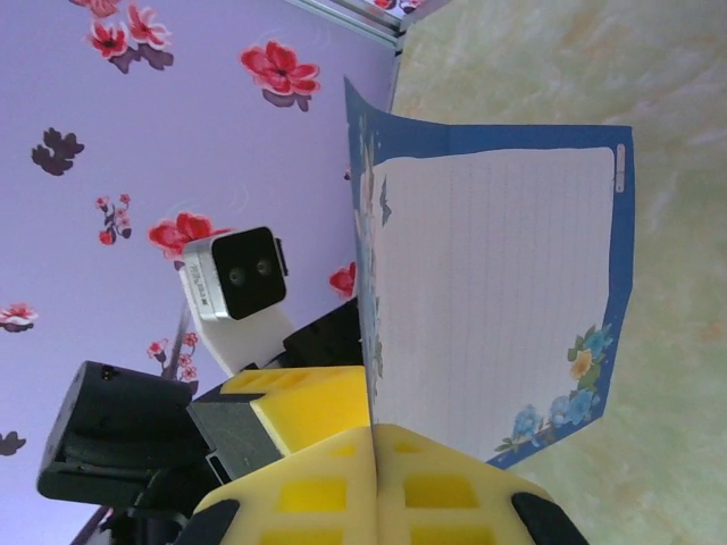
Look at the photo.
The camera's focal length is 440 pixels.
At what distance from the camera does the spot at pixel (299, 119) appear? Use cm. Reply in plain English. Along the camera's viewing axis, the spot at pixel (299, 119) is 67.0 centimeters out.
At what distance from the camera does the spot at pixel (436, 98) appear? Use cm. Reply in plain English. The estimated depth of the spot at pixel (436, 98) from the camera is 53.9 centimeters.
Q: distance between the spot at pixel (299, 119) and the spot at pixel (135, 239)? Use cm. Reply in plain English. The 3D distance between the spot at pixel (299, 119) and the spot at pixel (135, 239) comes to 29.1 centimeters.
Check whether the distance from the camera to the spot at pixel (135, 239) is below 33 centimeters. nope
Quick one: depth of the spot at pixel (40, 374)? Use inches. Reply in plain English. The z-distance from the camera to the spot at pixel (40, 374) is 22.0 inches.
